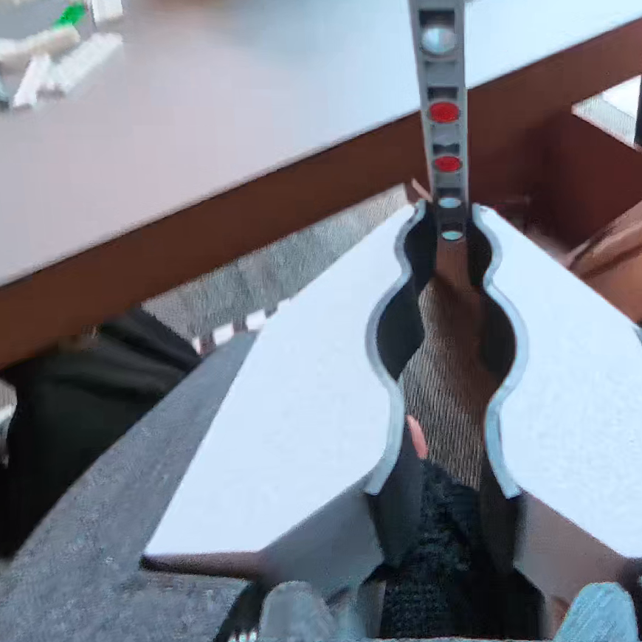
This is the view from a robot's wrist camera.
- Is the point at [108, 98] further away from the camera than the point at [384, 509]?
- Yes.
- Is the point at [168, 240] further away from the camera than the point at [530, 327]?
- Yes.
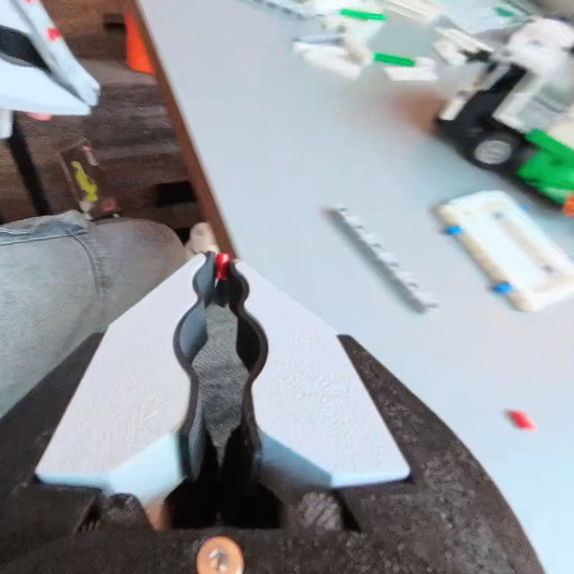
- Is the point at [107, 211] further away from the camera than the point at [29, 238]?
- Yes.
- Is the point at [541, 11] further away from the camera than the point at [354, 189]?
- Yes.
